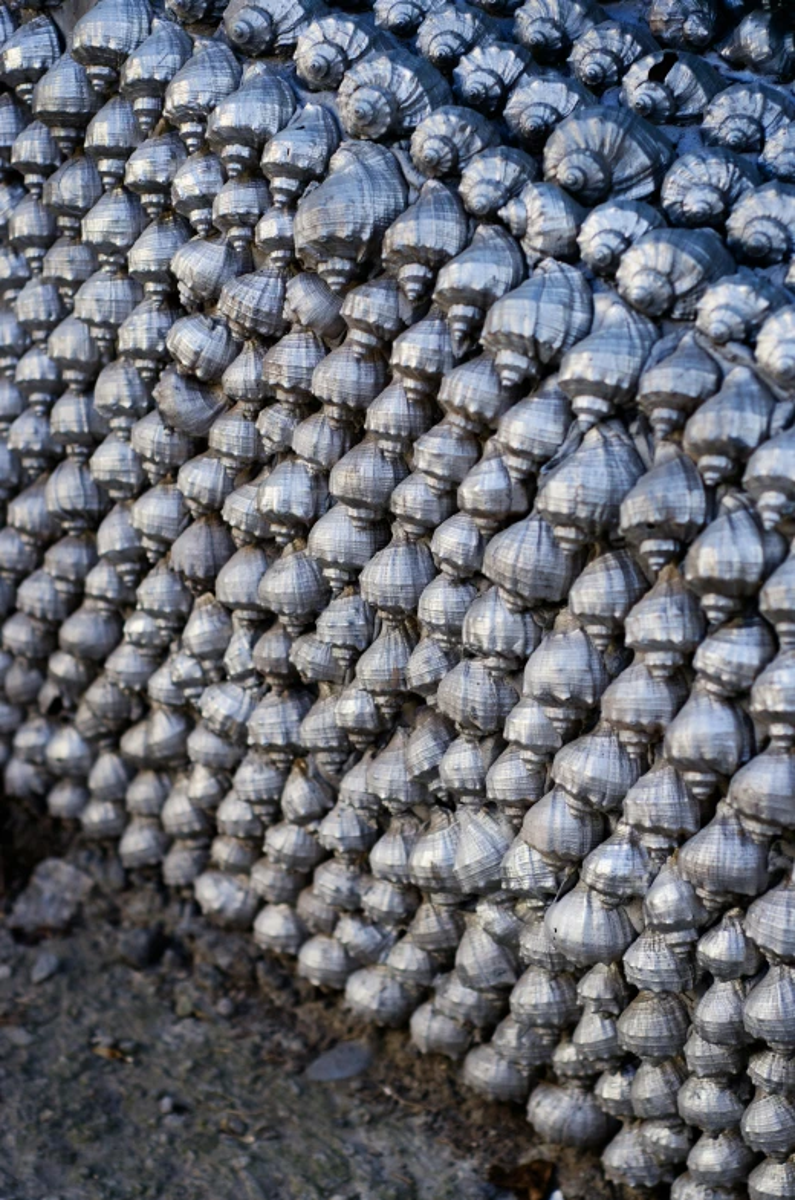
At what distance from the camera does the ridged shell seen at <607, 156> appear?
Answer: About 1.32 m.
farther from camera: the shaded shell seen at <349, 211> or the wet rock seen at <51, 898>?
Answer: The wet rock.
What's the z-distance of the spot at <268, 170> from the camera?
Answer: About 1.40 m.
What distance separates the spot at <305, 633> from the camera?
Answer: About 1.49 m.
